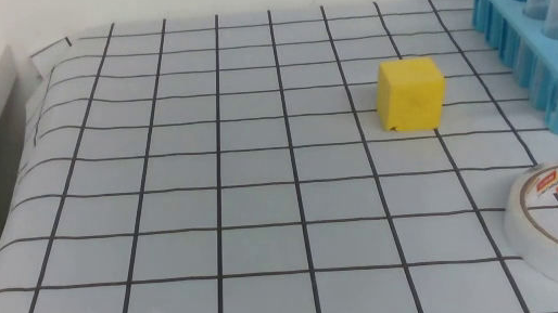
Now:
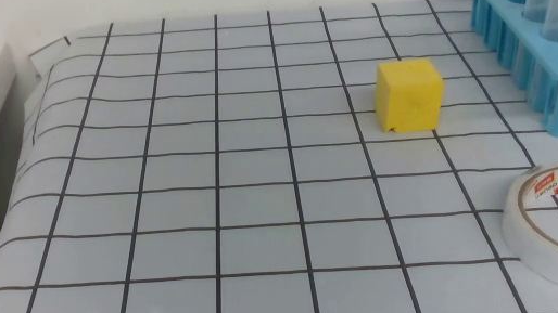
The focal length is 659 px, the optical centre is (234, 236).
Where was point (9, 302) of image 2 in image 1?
[11, 304]
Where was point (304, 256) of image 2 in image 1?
[306, 256]
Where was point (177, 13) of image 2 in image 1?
[178, 13]
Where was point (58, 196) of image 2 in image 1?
[59, 197]
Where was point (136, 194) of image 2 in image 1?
[137, 195]
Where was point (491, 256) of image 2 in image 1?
[493, 255]
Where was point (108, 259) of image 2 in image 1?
[109, 260]
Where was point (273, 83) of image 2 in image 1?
[274, 83]
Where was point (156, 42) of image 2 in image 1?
[157, 43]
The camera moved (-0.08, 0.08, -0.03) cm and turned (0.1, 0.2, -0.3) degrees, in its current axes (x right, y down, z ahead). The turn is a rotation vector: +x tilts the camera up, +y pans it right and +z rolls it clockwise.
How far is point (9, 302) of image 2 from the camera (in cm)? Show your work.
In image 1: (11, 304)
Lens distortion: small
Corrected for the turn = (11, 304) rotated by (-0.1, -0.2, 0.3) degrees = (8, 304)
Disparity in y = 304 - 302 = 2 px, too small to triangulate
Depth: about 35.7 cm
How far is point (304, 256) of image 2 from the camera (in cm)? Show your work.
In image 1: (306, 256)
Lens distortion: small
Corrected for the turn = (306, 256) rotated by (-0.1, -0.2, 0.3) degrees = (304, 258)
Disparity in y = 258 - 256 = 2 px, too small to triangulate
Depth: about 37.2 cm
